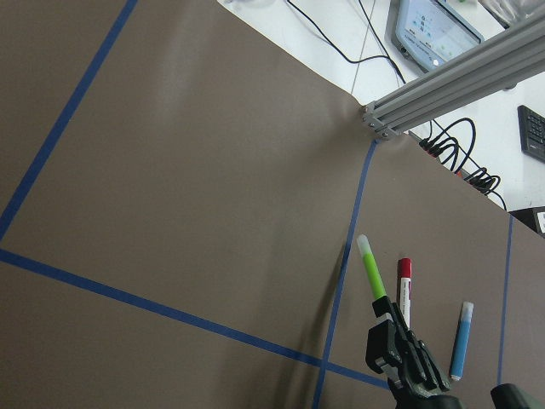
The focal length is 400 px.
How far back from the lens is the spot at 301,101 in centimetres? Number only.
58.6
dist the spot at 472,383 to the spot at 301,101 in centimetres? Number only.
54.9
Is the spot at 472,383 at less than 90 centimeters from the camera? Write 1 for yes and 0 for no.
1
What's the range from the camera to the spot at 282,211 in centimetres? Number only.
53.3
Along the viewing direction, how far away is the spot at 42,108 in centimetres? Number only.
40.4
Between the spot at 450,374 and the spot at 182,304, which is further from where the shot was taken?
spot at 450,374
